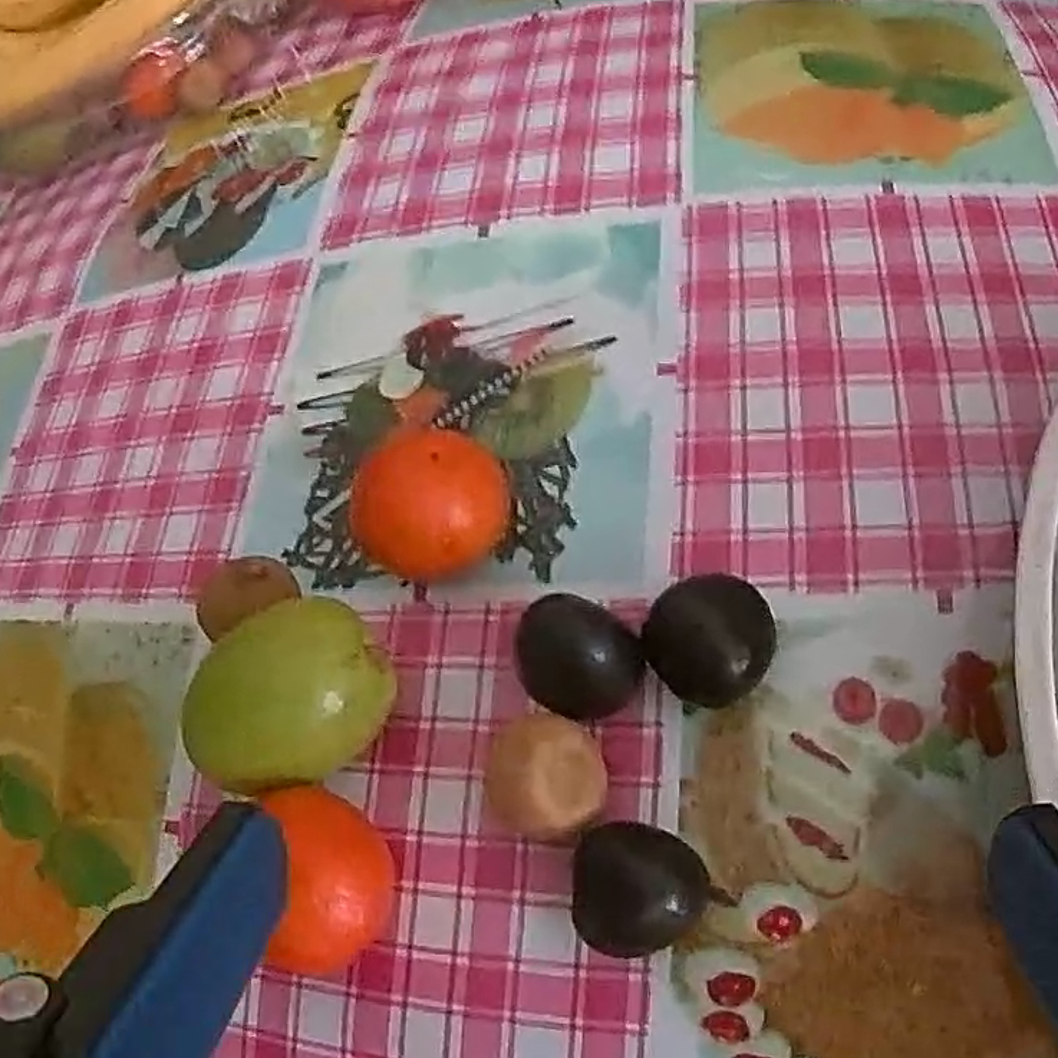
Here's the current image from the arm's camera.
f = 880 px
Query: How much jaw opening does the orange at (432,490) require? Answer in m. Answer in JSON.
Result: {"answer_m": 0.04}
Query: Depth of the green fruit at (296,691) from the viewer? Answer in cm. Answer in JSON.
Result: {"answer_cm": 17}
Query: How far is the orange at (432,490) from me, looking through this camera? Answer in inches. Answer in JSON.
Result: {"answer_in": 7}
